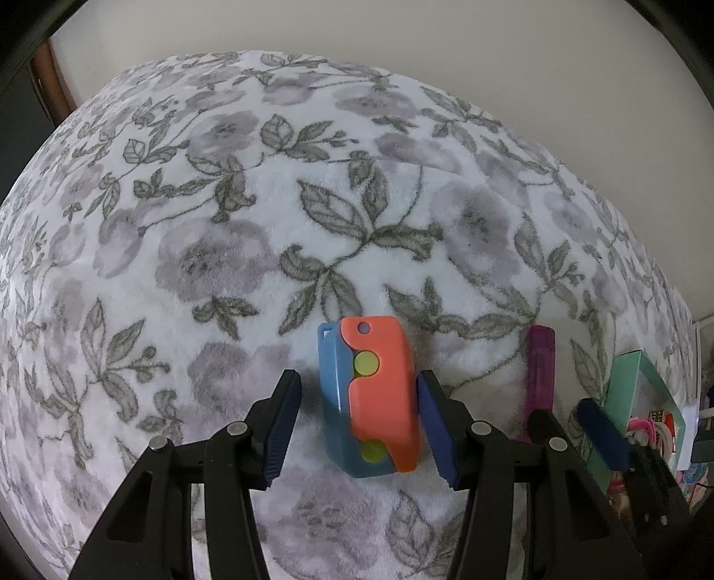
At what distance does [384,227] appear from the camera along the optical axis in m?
0.156

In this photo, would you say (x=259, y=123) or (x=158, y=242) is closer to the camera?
(x=158, y=242)

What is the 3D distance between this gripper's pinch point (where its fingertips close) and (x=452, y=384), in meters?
0.051

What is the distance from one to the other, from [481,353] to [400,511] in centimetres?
9.6

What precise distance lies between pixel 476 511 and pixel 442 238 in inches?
5.79

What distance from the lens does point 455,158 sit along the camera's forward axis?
0.614 feet

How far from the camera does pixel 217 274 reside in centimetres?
13.7

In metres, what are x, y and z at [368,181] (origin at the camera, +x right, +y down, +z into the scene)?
(0.008, -0.080, 0.162)

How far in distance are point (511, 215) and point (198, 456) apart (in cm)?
22.1

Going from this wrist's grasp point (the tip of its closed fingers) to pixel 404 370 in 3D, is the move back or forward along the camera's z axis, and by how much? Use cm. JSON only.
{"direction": "back", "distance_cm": 2.0}

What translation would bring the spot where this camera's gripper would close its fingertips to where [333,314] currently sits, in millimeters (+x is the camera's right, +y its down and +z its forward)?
(-11, -31, 7)

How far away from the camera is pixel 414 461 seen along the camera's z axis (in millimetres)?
102

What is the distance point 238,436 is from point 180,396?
69 millimetres

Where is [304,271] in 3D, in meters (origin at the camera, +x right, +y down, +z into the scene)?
(-0.027, -0.018, 0.143)

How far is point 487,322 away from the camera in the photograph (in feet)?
0.480

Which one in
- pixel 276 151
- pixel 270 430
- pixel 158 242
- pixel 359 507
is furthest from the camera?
pixel 276 151

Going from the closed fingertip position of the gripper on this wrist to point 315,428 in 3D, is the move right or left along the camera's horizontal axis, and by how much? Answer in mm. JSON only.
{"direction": "left", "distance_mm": 19}

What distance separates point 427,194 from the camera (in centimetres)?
16.5

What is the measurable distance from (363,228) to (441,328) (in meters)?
0.071

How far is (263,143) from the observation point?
17.0 centimetres

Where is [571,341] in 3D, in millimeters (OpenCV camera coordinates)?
(154, 25, 151)

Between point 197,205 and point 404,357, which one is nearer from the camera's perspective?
point 404,357

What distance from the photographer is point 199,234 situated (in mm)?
142

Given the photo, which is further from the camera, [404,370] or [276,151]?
[276,151]

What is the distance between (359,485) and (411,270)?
116mm

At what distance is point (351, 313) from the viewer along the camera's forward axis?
0.139m

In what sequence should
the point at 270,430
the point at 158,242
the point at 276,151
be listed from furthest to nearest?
1. the point at 276,151
2. the point at 158,242
3. the point at 270,430
